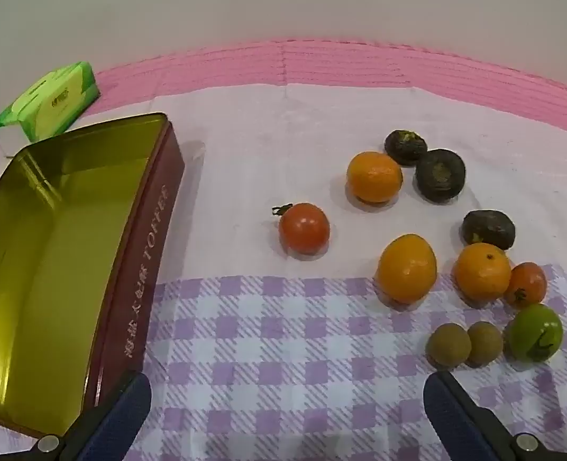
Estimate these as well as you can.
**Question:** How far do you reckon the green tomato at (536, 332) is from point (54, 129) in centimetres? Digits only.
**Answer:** 50.2

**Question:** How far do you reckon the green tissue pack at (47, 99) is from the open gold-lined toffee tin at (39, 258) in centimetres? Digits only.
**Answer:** 21.4

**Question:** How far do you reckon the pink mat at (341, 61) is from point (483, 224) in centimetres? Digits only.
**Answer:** 30.0

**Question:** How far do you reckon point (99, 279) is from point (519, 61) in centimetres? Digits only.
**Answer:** 66.8

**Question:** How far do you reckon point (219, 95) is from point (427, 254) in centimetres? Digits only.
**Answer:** 27.9

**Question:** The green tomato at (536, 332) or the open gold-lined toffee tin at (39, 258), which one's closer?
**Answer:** green tomato

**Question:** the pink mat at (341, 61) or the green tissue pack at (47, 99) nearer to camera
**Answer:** green tissue pack

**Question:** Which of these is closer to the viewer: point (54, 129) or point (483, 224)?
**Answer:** point (483, 224)

